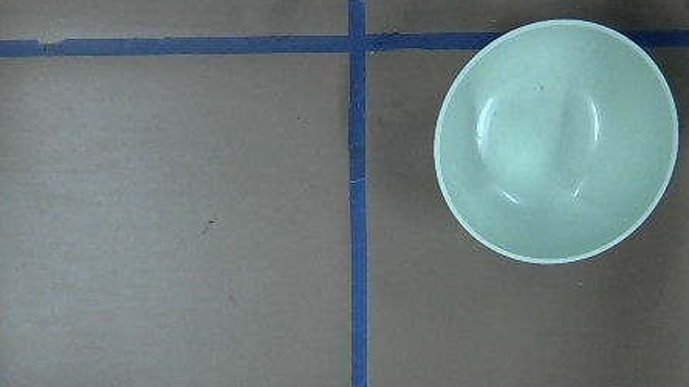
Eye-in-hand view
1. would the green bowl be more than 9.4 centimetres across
yes
